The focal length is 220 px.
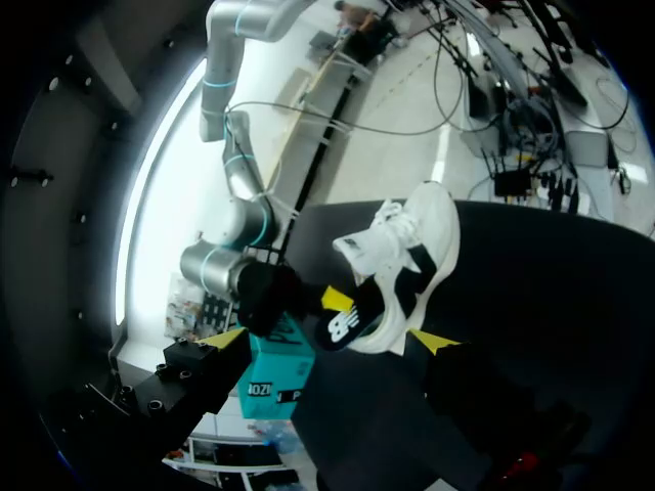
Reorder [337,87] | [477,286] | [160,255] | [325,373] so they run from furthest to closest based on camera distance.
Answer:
1. [337,87]
2. [160,255]
3. [325,373]
4. [477,286]

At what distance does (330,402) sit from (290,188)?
3.137m

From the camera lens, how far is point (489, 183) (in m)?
0.817

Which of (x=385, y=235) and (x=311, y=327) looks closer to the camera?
(x=385, y=235)

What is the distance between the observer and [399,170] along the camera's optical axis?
164.1 centimetres

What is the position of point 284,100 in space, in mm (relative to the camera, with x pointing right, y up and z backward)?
(-717, 2434, -2839)

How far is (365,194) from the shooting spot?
6.478ft

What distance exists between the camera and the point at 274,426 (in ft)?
5.080

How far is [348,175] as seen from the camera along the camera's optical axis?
2403 millimetres

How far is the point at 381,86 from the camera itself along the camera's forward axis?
2.305m

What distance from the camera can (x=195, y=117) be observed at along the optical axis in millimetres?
2321

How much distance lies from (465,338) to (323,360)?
366 millimetres

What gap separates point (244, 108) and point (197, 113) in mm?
754

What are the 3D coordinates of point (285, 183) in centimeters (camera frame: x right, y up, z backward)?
(-66.2, 103.1, -315.9)

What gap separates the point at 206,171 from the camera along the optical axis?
2571mm

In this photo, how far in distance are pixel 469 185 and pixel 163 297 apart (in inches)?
152.15

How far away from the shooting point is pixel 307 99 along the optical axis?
7.960 feet

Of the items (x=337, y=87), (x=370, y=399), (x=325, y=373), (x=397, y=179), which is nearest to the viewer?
(x=370, y=399)

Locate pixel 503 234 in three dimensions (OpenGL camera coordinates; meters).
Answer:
(0.239, 0.022, -0.225)

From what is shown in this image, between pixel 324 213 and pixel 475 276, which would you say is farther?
pixel 324 213

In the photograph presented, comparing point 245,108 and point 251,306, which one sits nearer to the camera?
point 251,306

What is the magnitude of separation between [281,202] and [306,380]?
114.60 inches

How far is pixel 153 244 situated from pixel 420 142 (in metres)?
3.531
